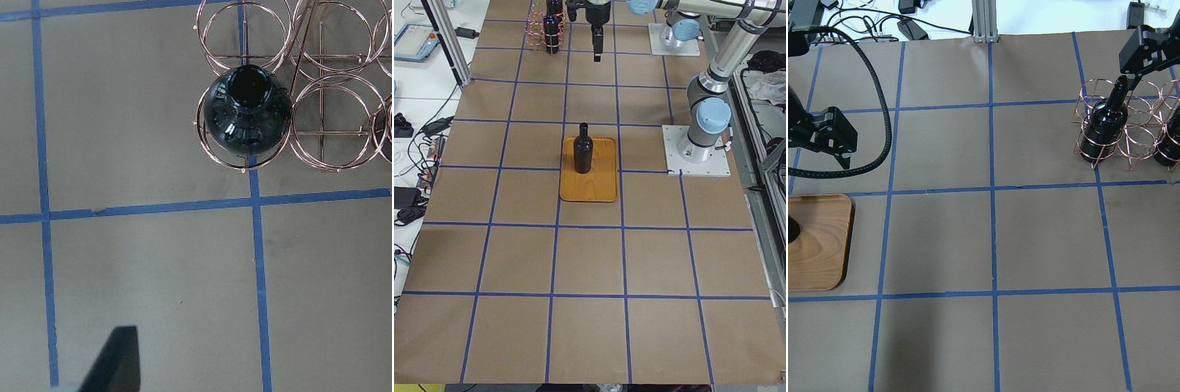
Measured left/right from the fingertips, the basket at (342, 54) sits 105 millimetres to the right.
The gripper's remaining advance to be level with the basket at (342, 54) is 359 millimetres.
